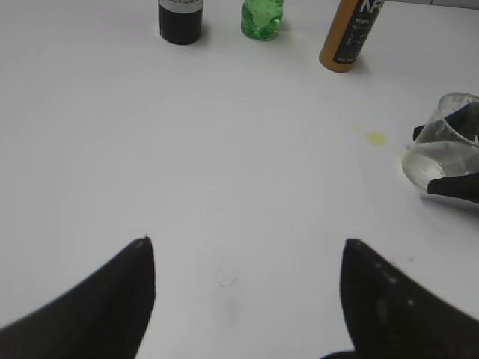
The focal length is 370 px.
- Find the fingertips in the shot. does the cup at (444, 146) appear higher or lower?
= higher
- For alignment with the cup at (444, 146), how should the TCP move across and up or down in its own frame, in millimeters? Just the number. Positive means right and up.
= [192, -33]
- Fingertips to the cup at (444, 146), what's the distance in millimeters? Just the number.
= 310
